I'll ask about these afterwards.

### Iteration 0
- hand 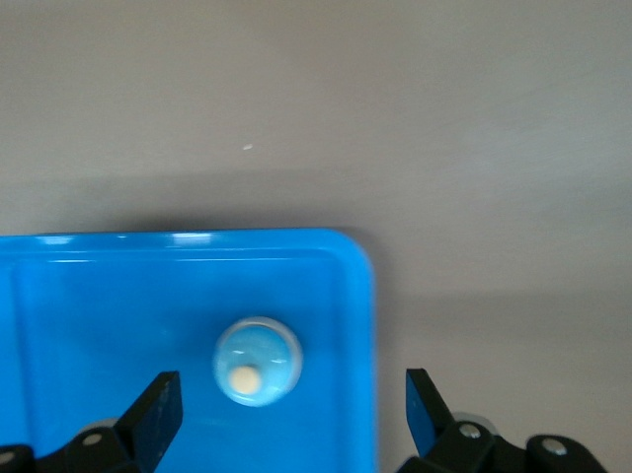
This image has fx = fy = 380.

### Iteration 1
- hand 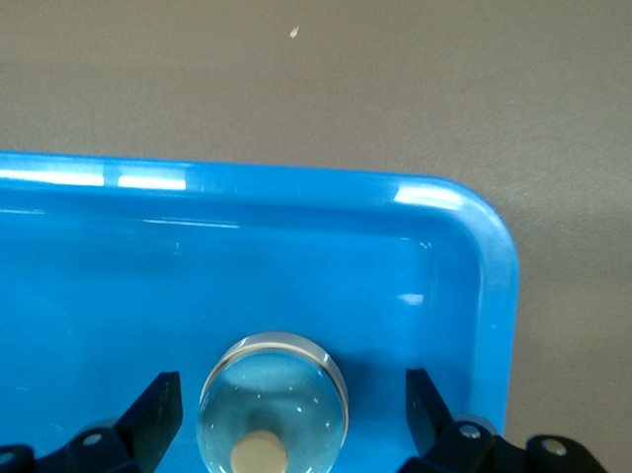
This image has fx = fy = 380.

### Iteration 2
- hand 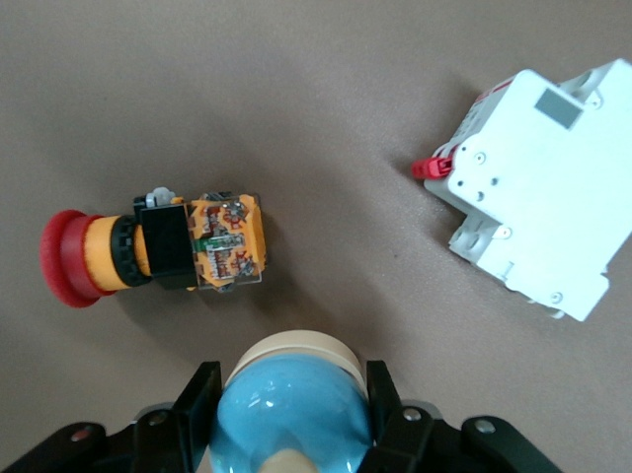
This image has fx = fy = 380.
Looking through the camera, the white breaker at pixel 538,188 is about 123 mm away.
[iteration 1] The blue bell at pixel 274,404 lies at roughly 140 mm from the camera.
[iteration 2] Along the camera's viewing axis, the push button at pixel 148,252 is 136 mm out.
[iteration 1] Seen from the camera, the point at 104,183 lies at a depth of 141 mm.
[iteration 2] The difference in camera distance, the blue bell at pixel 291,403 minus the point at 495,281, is -47 mm.
